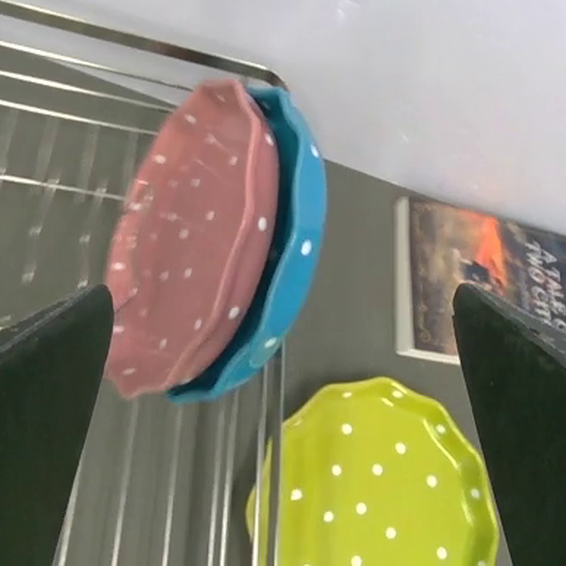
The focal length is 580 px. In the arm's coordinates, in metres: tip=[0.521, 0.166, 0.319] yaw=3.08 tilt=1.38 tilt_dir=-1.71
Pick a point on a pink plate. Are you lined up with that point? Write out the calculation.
Pink plate: pixel (194, 235)
Spot straight below the gripper: (142, 438)
Offset right in the image ≈ 0.006 m
Offset up in the image ≈ 0.104 m
Image right, in the arm's axes = (cos(yaw), sin(yaw)) = (cos(3.08), sin(3.08)) = (-0.998, 0.062)
Image up, in the arm's axes = (-sin(yaw), cos(yaw)) = (-0.062, -0.998)
Move = offset right * image right + offset up * image up = 0.006 * (-0.998, 0.062) + 0.104 * (-0.062, -0.998) = (-0.012, -0.103) m
New position = tip + move = (0.521, 0.166) + (-0.012, -0.103) = (0.509, 0.063) m
Distance to move = sqrt((-0.012)^2 + (-0.103)^2) = 0.104 m
Lined up (within 0.02 m)? 0.104 >= 0.02, so no
